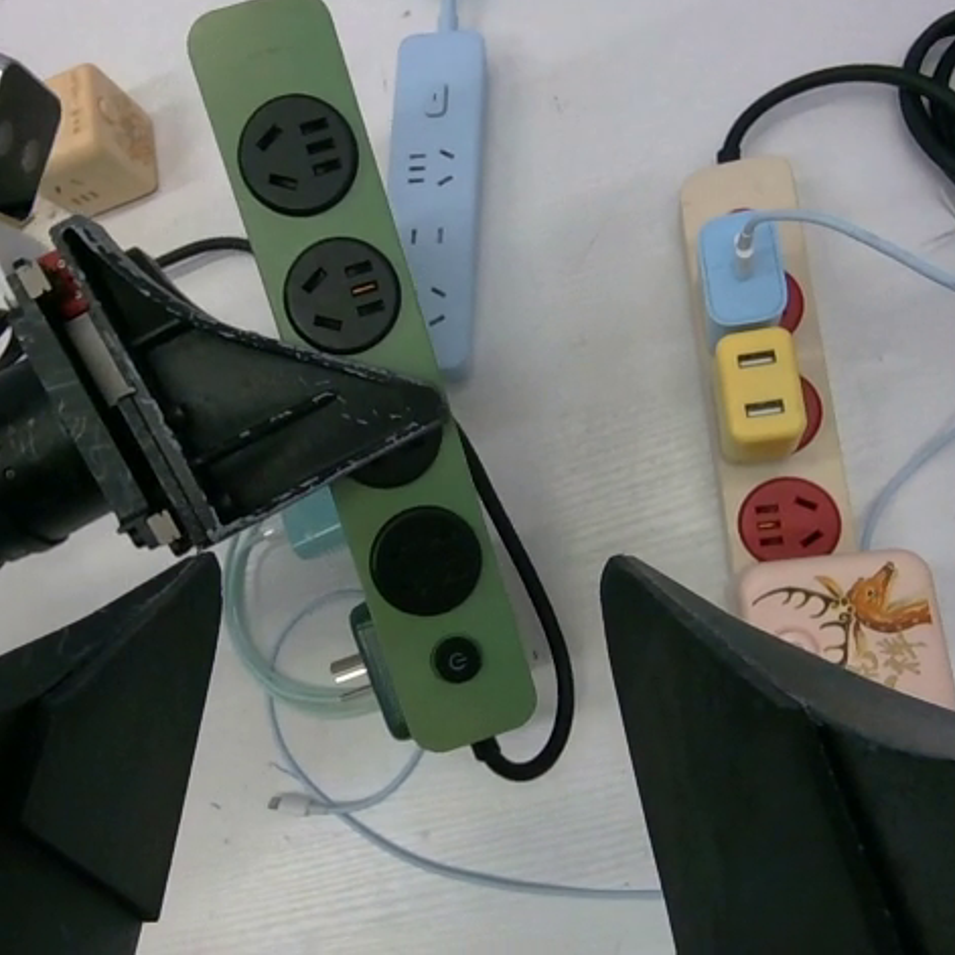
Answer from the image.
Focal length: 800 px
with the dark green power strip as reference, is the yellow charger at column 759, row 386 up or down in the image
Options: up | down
down
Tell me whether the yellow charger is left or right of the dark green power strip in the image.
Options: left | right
right
